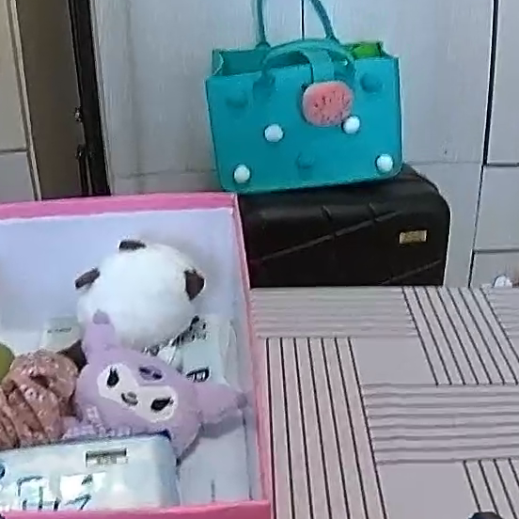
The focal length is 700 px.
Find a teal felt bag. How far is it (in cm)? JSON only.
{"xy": [306, 124], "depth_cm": 102.6}
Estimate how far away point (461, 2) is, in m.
1.084
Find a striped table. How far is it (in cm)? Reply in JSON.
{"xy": [509, 434], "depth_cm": 42.9}
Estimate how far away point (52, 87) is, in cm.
134.3
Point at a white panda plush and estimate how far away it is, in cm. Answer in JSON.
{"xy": [137, 289], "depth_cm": 43.6}
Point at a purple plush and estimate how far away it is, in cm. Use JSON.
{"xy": [147, 392], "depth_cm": 39.9}
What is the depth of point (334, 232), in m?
1.078
